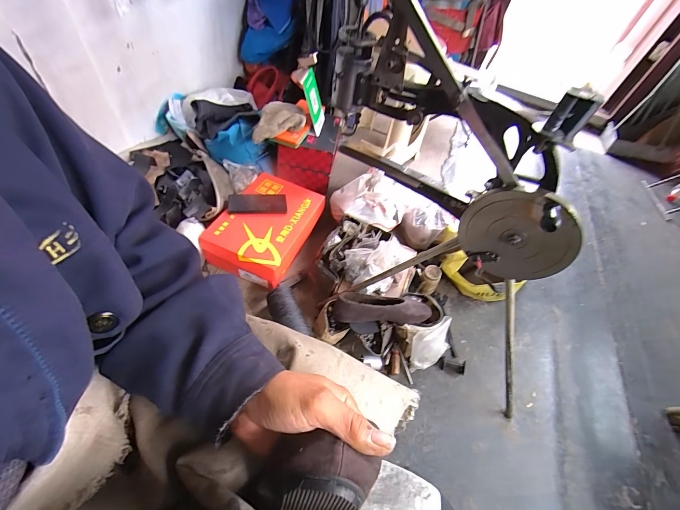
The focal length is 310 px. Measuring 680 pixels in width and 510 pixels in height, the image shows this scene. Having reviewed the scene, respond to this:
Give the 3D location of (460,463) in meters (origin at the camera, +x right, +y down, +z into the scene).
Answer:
(0.257, 0.445, 0.651)

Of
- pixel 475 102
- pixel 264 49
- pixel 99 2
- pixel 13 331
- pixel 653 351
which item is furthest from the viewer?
pixel 264 49

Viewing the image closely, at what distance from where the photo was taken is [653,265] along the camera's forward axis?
39.12 inches

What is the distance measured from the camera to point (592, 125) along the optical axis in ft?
4.71

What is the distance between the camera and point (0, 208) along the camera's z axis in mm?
152

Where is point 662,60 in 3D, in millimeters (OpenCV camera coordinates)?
(1215, -732, 1152)

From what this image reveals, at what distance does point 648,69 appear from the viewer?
3.977 feet

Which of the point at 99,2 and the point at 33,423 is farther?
the point at 99,2

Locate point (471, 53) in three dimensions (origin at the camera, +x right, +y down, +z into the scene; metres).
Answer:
(0.651, -0.999, 1.526)

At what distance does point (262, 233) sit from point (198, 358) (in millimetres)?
579

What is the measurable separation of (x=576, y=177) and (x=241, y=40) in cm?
138.0

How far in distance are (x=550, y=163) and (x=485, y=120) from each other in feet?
0.34

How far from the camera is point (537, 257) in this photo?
0.47 metres

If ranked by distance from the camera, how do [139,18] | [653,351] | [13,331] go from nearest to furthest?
[13,331], [139,18], [653,351]

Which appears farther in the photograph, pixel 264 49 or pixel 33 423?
pixel 264 49

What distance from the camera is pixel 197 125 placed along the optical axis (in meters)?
0.88

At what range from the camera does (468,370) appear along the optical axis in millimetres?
768

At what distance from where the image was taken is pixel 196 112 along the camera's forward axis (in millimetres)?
870

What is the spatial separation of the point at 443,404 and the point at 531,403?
222mm

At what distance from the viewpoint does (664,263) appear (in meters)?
1.00

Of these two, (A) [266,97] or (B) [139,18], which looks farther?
(A) [266,97]

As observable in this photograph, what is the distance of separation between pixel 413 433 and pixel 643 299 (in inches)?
32.70

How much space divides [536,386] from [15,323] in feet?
3.09
